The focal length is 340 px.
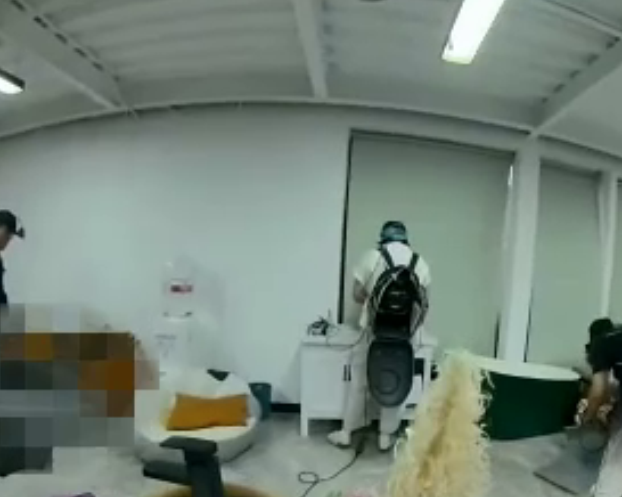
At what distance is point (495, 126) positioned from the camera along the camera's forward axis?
293.1 cm

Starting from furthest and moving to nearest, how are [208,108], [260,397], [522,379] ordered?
[208,108]
[260,397]
[522,379]

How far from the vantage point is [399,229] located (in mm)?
2344

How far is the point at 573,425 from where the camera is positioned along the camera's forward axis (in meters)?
2.114

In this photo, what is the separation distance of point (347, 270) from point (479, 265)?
1.237m

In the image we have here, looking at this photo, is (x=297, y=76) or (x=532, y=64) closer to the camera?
(x=532, y=64)

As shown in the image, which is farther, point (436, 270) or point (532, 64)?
point (436, 270)

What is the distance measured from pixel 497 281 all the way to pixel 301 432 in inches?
87.93

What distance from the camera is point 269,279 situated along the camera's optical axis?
3085 mm

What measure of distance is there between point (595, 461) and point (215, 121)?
4.250m

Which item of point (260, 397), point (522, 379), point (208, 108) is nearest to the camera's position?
point (522, 379)

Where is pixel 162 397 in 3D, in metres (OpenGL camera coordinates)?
(-1.146, -1.027, -2.434)

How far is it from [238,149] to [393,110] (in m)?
1.400

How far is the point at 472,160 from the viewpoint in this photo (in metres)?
3.053

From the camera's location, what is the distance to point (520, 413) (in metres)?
2.105

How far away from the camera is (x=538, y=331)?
2.728 meters

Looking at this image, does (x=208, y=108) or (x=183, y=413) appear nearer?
(x=183, y=413)

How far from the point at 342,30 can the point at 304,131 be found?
0.993 meters

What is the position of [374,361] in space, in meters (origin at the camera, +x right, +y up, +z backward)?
(0.377, -0.696, -2.041)

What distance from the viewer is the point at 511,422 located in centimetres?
212.1

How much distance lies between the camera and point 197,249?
3.183 m

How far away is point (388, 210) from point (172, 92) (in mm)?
2178

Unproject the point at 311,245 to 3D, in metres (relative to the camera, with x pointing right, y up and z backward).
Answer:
(-0.002, 0.030, -3.084)
